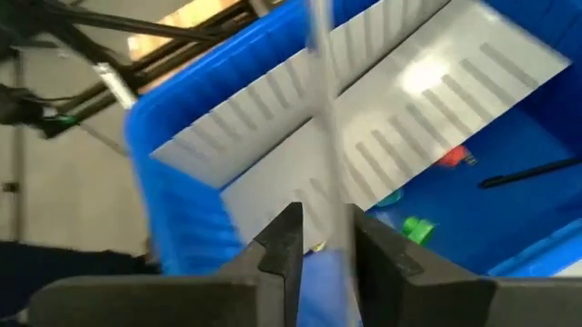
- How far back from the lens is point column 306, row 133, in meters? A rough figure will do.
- The camera is 0.52 m from point column 306, row 133.
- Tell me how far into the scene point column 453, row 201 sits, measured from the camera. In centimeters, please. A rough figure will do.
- Its depth is about 46 cm.
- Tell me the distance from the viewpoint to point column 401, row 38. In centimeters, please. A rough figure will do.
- That's 46 cm.
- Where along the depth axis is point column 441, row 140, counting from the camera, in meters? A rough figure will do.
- Point column 441, row 140 sits about 0.42 m away.
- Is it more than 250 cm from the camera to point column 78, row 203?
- No
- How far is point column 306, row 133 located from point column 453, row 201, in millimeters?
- I'd say 261 mm.
